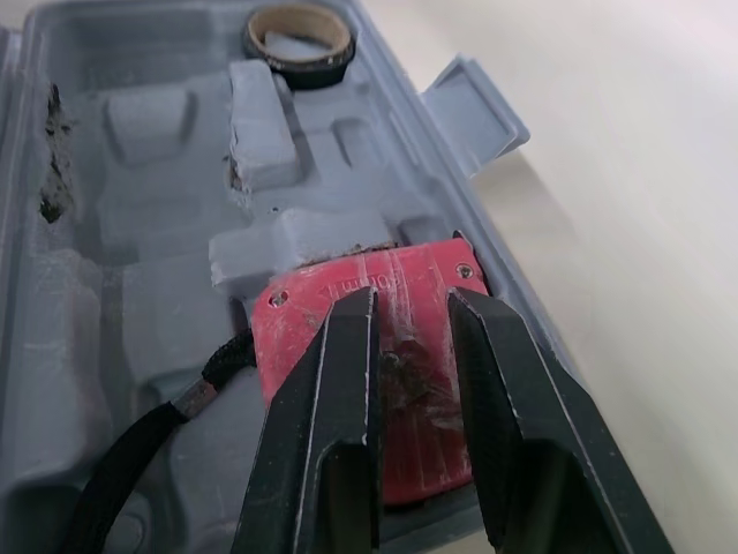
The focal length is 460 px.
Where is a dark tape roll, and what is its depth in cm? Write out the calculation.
Location: (308, 22)
Endpoints: (243, 46), (354, 46)
Apparent span = 354 - 243 = 111 px
Real span ≈ 3.8 cm
Depth = focal length · real span / apparent span = 460 · 3.8 / 111 = 15.7 cm
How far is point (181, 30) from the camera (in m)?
0.157
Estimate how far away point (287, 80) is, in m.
0.154
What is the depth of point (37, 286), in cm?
9.6
